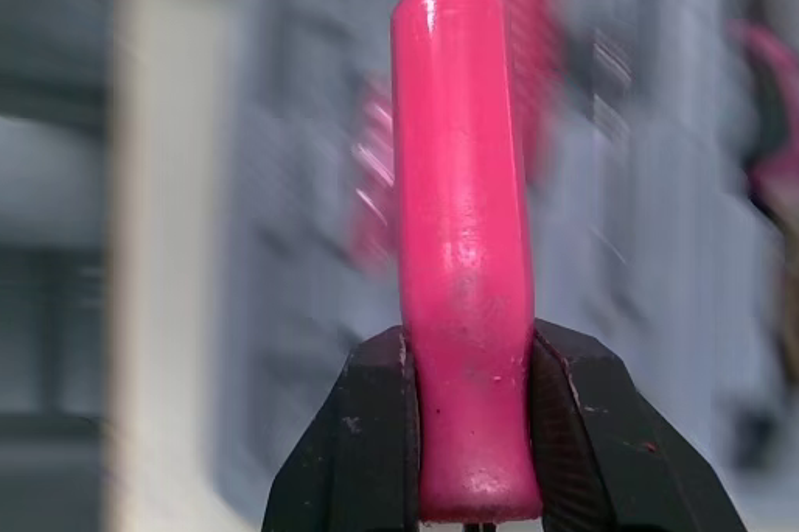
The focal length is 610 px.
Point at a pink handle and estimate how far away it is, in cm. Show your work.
Pixel: (459, 201)
Opposite edges: (400, 254), (527, 246)
Apparent span = √((527 - 400)² + (254 - 246)²) = 127 px
True span ≈ 1.9 cm
Distance from the camera = focal length × true span / apparent span = 610 × 1.9 / 127 = 9.1 cm
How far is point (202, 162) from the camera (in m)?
0.168
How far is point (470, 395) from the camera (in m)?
0.083
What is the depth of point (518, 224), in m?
0.091
